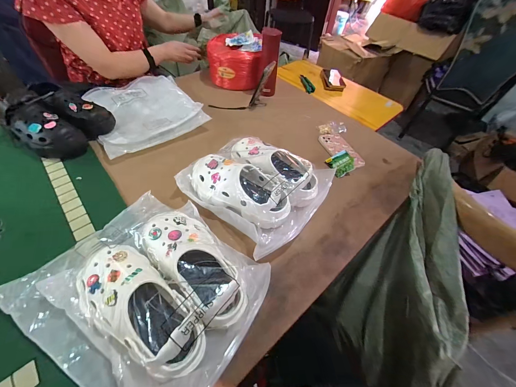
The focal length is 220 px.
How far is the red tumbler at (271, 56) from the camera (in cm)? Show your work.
Endpoints: (272, 28), (264, 96)
Real size ≈ 26.1 cm
Size in pixels = √((272 - 264)² + (96 - 28)²) = 68 px
Distance = focal length × real size / size in pixels = 220 × 26.1 / 68 = 84.4 cm
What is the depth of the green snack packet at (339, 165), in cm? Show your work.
Endpoints: (329, 167), (349, 154)
Real size ≈ 7.2 cm
Size in pixels = √((349 - 329)² + (167 - 154)²) = 24 px
Distance = focal length × real size / size in pixels = 220 × 7.2 / 24 = 66.0 cm
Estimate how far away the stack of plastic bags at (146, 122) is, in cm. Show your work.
Endpoints: (97, 140), (202, 104)
Real size ≈ 38.3 cm
Size in pixels = √((202 - 97)² + (140 - 104)²) = 111 px
Distance = focal length × real size / size in pixels = 220 × 38.3 / 111 = 75.9 cm
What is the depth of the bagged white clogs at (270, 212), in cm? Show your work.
Endpoints: (202, 157), (291, 240)
Real size ≈ 30.6 cm
Size in pixels = √((291 - 202)² + (240 - 157)²) = 122 px
Distance = focal length × real size / size in pixels = 220 × 30.6 / 122 = 55.2 cm
